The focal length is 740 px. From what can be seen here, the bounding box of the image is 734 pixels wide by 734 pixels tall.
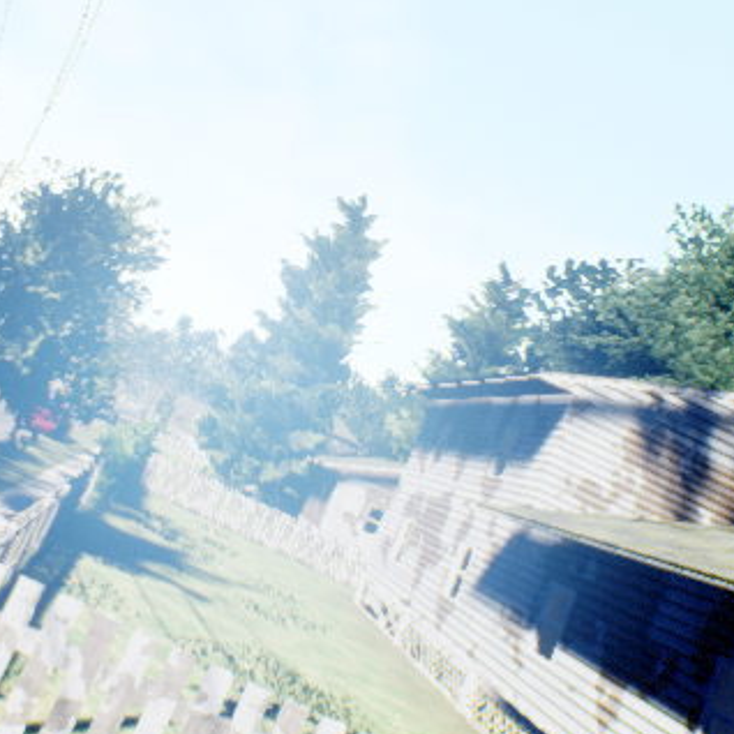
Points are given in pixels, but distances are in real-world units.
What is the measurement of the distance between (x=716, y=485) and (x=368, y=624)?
1102 centimetres

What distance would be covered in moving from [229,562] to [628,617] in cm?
1256

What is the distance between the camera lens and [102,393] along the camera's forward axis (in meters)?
31.2

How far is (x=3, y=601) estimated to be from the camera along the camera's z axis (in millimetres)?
10218

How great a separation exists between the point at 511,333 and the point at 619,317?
1204 centimetres

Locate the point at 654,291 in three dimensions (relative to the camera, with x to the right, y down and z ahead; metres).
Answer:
(13.34, -3.86, 37.96)

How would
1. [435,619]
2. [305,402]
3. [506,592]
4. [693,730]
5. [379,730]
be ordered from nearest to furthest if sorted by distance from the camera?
[693,730] → [379,730] → [506,592] → [435,619] → [305,402]

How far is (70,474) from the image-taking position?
2410 centimetres

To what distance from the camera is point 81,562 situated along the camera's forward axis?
14.4 meters

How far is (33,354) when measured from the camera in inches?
506

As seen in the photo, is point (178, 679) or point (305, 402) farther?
point (305, 402)

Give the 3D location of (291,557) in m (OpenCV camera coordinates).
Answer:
(-3.39, 7.82, 31.88)

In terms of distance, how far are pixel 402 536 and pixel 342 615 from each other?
152 inches

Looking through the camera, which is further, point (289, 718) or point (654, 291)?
point (654, 291)

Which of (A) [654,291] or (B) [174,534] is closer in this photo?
(B) [174,534]

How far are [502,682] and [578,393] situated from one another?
704cm

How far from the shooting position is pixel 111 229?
48.1 feet

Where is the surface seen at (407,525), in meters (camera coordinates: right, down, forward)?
(1.15, 5.33, 27.01)

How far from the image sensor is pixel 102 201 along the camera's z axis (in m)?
14.3

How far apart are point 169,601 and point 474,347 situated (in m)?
37.1

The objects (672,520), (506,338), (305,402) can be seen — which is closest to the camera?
(672,520)

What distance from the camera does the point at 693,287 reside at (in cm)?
3676

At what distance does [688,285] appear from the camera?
36.7 metres
